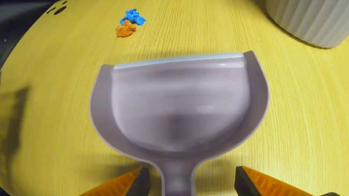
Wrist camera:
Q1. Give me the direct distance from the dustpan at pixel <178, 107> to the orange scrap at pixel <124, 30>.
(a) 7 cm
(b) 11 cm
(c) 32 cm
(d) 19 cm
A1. d

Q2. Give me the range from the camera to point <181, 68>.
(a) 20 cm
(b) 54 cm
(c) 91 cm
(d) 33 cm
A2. a

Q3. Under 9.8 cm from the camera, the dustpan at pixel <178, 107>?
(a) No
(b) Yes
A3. a

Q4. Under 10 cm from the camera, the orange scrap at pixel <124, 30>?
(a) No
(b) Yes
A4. a

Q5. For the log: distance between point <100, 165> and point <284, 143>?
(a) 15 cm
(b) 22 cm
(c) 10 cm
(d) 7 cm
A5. b

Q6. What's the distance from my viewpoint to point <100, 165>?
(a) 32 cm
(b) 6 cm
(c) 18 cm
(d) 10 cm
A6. c

